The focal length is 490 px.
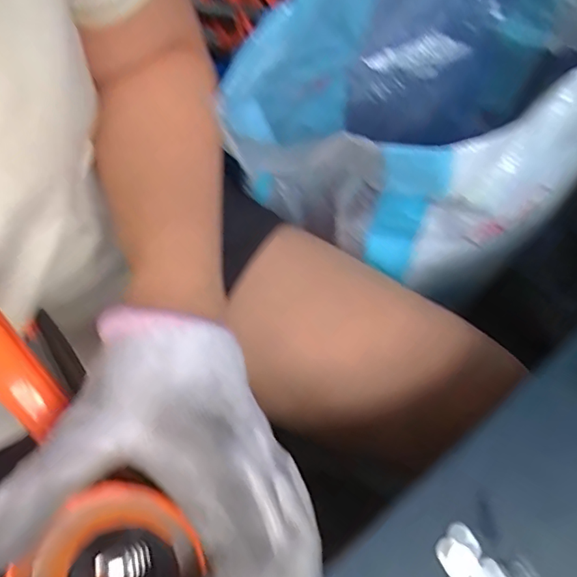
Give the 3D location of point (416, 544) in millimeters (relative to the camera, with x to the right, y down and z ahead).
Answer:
(60, 119, 217)

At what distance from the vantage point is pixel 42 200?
24.7 cm

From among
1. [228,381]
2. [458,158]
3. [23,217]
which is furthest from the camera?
[458,158]

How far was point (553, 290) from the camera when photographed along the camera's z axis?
0.675 meters

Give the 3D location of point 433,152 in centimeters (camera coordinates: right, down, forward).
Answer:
(8.2, -7.6, 27.7)

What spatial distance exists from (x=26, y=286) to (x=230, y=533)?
186mm

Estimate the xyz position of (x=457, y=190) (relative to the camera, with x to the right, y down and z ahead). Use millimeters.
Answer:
(109, -62, 311)

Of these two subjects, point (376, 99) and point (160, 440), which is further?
point (376, 99)

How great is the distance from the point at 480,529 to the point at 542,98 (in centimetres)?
25.1

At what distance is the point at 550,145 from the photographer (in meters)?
0.333

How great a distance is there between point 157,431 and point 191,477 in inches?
0.88

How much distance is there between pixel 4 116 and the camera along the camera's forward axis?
0.208 meters

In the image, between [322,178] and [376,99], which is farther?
[376,99]

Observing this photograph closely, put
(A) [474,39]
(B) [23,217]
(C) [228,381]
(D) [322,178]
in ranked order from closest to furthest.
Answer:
(C) [228,381]
(B) [23,217]
(D) [322,178]
(A) [474,39]

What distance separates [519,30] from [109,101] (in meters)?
0.379

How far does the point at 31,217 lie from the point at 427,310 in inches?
9.79

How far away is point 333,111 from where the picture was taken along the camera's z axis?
51.2 cm

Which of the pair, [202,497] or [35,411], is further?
[35,411]

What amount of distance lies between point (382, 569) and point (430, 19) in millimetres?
479

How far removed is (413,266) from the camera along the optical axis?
0.429 m

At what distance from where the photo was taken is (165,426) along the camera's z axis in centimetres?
18.2

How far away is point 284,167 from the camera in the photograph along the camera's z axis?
44.9 centimetres

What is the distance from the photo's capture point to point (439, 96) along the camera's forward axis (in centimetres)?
52.0
